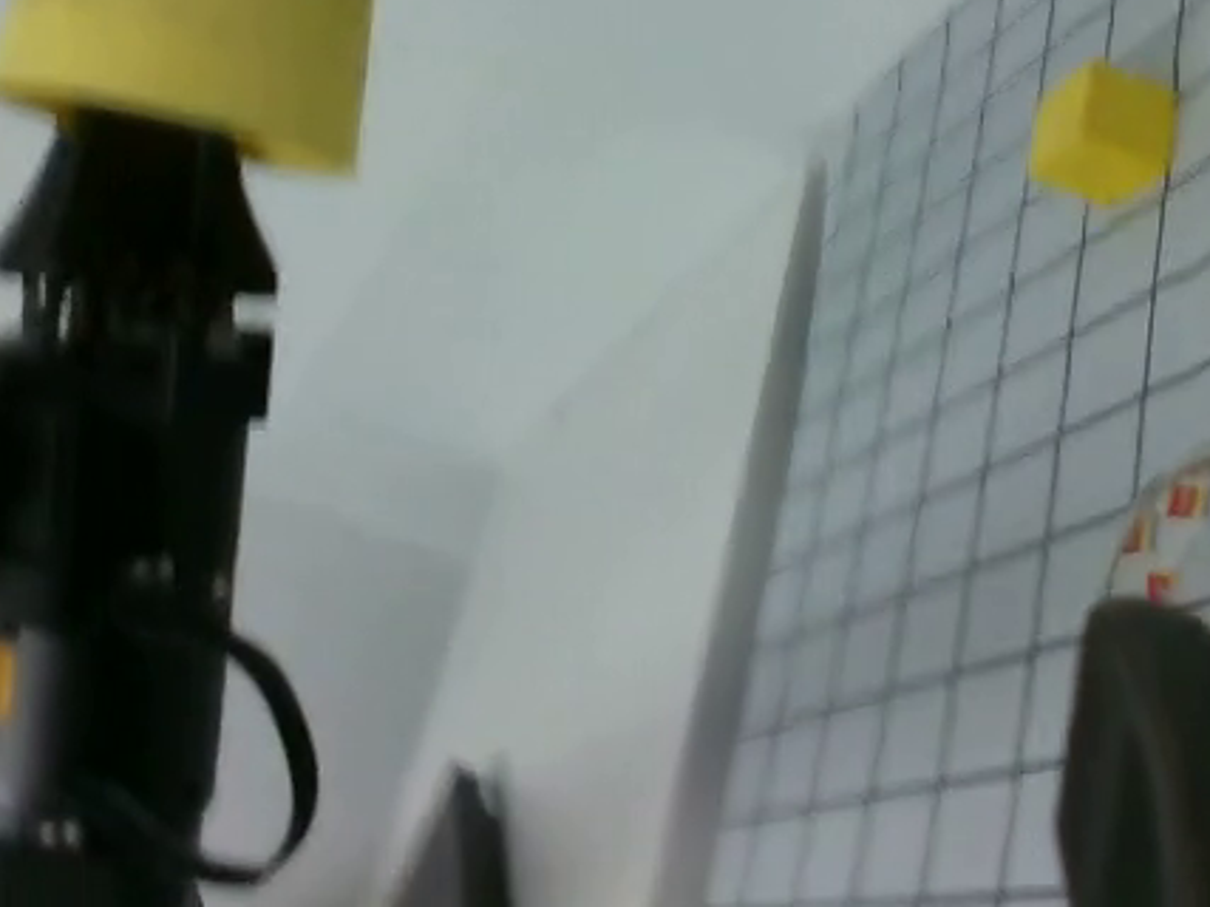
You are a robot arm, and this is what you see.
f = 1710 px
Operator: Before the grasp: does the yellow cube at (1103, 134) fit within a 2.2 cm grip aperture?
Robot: no
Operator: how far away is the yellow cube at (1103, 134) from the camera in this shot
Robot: 599 mm
